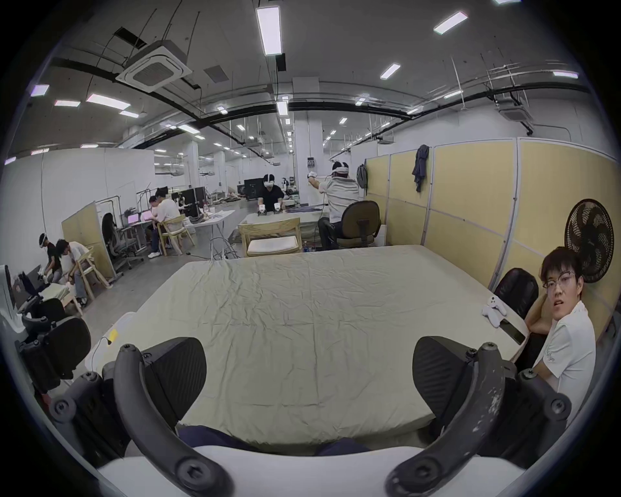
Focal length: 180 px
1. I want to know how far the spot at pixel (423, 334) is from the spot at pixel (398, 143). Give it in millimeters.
9353 mm
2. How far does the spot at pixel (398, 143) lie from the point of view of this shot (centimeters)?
720.7 cm
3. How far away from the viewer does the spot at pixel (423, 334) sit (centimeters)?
55.9 cm
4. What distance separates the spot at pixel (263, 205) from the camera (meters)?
3.076 m
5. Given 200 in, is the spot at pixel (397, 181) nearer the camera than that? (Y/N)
Y
